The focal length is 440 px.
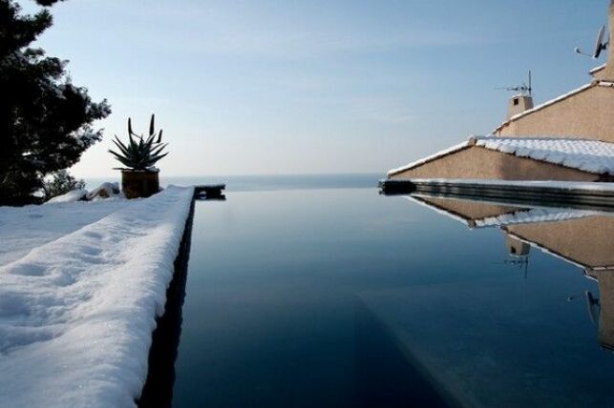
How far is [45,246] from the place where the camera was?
3.29m

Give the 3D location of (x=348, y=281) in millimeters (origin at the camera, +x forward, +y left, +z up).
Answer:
(4004, -377, -715)

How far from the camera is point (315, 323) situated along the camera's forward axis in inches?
114

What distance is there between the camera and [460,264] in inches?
177

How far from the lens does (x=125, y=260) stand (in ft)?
10.1

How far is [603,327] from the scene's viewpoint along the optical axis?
8.17 feet

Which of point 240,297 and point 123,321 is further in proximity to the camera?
point 240,297

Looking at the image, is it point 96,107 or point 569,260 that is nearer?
point 569,260

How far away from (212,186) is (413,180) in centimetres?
862

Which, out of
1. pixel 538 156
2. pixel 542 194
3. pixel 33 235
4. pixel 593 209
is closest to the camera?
pixel 33 235

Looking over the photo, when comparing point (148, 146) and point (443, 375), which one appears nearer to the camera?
point (443, 375)

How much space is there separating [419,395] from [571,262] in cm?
272

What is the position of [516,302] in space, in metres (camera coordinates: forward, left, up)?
(3.16, -1.52, -0.72)

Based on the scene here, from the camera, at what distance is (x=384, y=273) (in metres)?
4.32

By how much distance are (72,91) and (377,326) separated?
1548 centimetres

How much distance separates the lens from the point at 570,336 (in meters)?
2.53

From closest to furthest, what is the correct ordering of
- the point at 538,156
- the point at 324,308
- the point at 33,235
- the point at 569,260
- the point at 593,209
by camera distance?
the point at 324,308, the point at 569,260, the point at 33,235, the point at 593,209, the point at 538,156

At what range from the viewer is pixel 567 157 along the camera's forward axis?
13.5 metres

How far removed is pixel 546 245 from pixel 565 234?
71 cm

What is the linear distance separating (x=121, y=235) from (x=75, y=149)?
581 inches

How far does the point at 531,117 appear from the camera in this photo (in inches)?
845

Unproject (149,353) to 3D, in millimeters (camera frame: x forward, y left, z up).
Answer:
(1761, 636, -603)

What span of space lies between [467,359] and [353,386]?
68 centimetres
